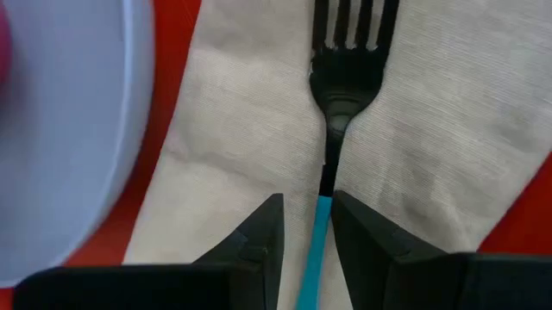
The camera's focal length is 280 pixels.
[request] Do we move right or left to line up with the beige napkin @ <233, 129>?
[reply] left
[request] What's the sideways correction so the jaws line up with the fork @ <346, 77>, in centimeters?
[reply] right by 1.0 centimeters
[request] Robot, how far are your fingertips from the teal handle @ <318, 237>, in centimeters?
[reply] approx. 1.3 centimeters
